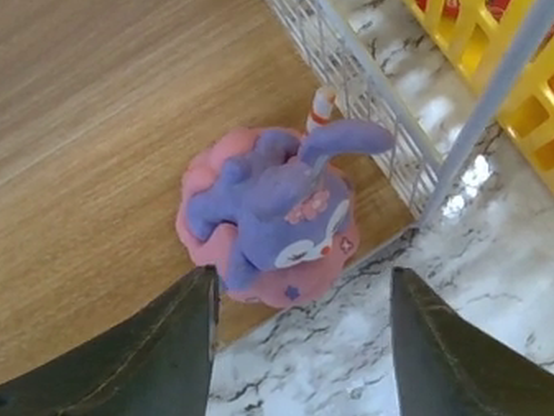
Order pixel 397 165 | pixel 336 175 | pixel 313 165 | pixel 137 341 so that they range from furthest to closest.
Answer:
pixel 397 165 → pixel 336 175 → pixel 313 165 → pixel 137 341

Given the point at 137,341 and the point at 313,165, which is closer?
the point at 137,341

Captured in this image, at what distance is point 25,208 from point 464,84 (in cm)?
17.1

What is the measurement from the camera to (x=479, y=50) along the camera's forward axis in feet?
0.739

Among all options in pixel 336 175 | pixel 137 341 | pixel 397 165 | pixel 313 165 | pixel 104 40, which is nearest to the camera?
pixel 137 341

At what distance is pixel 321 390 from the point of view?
0.233 m

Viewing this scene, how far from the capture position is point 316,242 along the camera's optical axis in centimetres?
18.7

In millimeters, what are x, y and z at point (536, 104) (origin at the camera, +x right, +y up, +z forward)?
(83, 33, 198)

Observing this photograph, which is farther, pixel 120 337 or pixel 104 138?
pixel 104 138

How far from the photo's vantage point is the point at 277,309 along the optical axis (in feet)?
0.766

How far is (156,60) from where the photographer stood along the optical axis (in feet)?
0.819

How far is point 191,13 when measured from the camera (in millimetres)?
252

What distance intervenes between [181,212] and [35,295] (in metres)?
0.062

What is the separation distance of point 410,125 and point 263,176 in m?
0.045

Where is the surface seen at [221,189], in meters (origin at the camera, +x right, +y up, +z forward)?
(-0.017, 0.006, 0.202)

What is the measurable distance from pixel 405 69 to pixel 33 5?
0.148m

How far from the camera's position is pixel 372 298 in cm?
23.8

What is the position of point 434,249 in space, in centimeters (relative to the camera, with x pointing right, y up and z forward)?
(6.0, -1.5, 23.9)

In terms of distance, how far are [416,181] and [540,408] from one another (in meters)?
0.157

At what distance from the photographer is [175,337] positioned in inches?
4.30

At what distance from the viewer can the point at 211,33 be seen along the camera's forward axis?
0.819ft

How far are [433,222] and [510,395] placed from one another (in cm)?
16.9

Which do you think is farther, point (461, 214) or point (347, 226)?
point (461, 214)
